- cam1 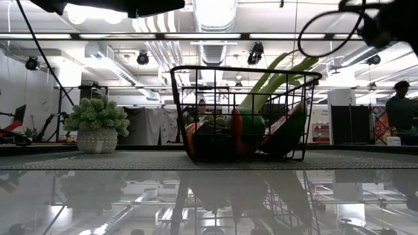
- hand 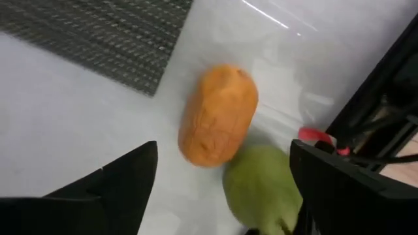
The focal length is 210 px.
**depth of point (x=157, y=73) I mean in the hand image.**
Its depth is about 7.6in.

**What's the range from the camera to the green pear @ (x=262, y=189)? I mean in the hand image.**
6.6in.

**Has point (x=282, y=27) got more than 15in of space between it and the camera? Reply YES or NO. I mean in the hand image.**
NO.

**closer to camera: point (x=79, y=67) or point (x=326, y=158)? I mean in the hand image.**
Point (x=326, y=158), it seems.

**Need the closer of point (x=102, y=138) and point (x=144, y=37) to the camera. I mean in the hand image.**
Looks like point (x=144, y=37).

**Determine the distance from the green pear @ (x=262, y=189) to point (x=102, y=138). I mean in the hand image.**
6.6in

